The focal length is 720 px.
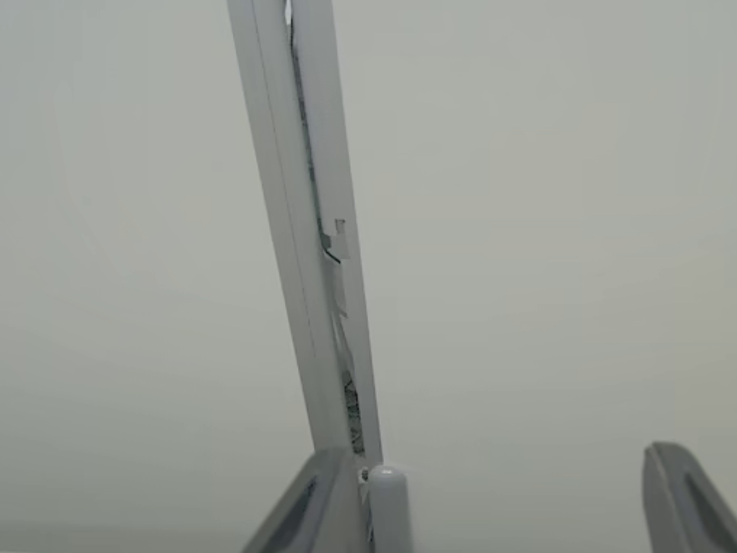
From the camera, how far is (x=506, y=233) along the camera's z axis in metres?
0.60

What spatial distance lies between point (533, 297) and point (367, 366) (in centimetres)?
17.3

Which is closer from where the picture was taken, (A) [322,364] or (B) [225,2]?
(B) [225,2]

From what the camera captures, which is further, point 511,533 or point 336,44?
point 511,533

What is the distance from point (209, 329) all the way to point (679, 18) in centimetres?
46.6

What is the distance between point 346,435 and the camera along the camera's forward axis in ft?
2.33

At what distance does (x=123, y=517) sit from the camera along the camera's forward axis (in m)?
0.80

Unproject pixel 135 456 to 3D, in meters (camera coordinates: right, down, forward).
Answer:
(-0.240, 0.188, 0.763)

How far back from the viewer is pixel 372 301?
2.141ft

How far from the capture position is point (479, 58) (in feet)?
1.82

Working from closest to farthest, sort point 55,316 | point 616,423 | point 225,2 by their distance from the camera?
point 225,2 < point 616,423 < point 55,316

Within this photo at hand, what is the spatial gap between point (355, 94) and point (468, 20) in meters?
0.10

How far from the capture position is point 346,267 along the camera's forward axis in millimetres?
644

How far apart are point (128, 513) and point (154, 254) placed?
317 mm

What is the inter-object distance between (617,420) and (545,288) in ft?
0.50

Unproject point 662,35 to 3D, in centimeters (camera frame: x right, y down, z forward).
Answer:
(20.9, -17.2, 51.6)

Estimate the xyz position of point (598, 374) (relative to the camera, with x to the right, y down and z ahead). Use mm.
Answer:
(209, 87, 626)

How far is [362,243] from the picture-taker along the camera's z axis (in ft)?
2.08

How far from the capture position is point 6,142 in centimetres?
65.5

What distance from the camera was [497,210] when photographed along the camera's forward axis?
0.59 meters

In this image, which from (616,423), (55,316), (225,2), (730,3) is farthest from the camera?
(55,316)

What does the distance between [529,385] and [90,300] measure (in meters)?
0.41

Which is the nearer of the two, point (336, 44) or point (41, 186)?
point (336, 44)
